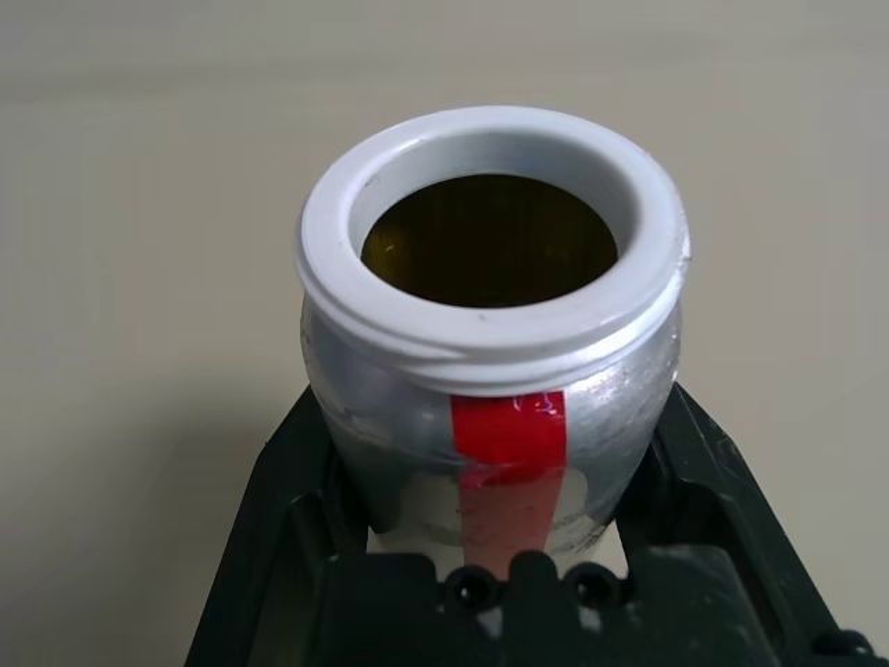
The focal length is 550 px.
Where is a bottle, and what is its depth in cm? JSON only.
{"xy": [493, 416], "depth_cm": 6.4}
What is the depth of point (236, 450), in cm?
18.2
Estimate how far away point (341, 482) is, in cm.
8.6
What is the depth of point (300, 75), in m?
0.346
